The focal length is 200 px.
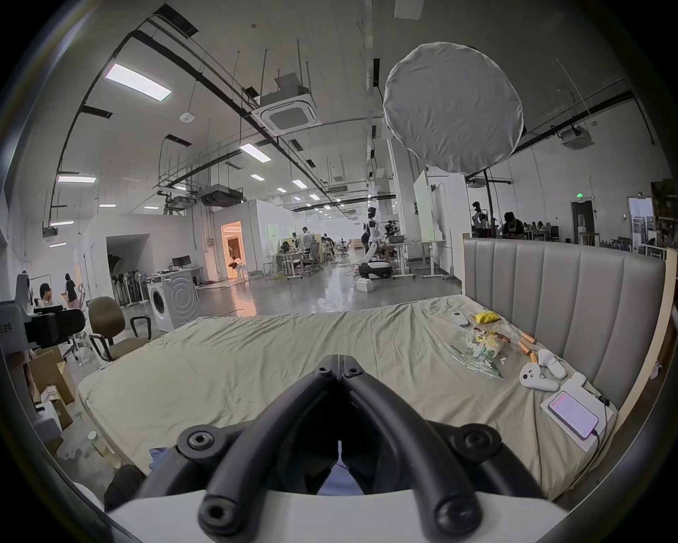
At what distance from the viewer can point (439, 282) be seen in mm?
3210

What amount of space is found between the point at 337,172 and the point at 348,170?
0.563 metres

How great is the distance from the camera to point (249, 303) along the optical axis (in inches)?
143.76

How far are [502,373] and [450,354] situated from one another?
7.89 inches

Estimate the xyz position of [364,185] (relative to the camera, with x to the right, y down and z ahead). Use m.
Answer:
(1.059, -3.507, 7.679)

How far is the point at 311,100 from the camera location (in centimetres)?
244.4

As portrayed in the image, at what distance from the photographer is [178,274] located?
222.9cm

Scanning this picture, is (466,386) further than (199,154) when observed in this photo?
No

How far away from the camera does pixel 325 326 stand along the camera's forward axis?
1.003 meters

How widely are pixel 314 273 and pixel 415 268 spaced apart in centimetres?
300.6

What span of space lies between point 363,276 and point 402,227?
2.495 metres

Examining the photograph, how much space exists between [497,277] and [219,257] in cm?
851.2

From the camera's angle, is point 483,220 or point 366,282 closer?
point 366,282

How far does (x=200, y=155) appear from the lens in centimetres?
550.4

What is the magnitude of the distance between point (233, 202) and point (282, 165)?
7.775 ft

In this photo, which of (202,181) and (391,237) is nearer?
(391,237)

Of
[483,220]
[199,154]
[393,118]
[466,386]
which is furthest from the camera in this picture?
[199,154]

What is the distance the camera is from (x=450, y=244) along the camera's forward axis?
10.514 feet

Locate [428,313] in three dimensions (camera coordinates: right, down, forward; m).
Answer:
(0.457, 0.215, 0.946)

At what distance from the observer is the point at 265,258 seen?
7.179 meters

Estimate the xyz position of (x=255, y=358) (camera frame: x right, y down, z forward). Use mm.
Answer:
(-341, 353, 720)

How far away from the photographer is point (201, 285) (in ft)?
20.675

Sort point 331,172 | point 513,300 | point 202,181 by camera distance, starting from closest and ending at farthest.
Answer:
point 513,300 → point 202,181 → point 331,172
